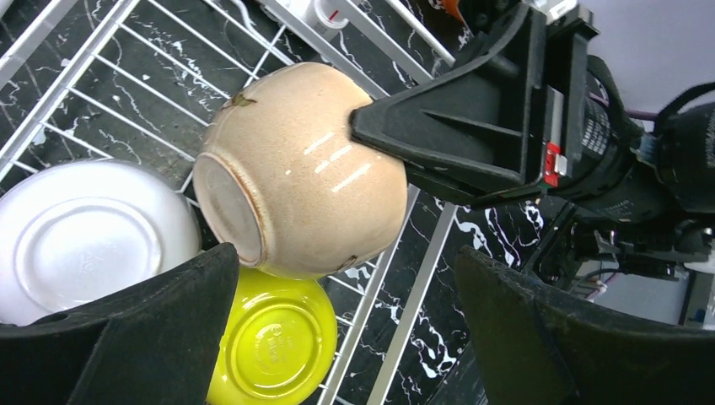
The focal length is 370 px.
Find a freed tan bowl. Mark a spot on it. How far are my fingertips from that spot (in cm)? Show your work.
Where the fingertips would meet: at (345, 249), depth ~ 14.9 cm
Freed tan bowl: at (301, 191), depth ~ 14.6 cm
Ahead = object depth - fingertip depth = 14.6 - 14.9 = -0.3 cm
Right of the fingertips ~ -1.7 cm
Down from the fingertips ~ -2.3 cm
Distance = sqrt(ahead**2 + right**2 + down**2) = sqrt((-0.3)**2 + (-1.7)**2 + (-2.3)**2) = 2.9 cm
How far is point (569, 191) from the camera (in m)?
0.21
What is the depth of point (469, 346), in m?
0.43
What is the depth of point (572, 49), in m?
0.18
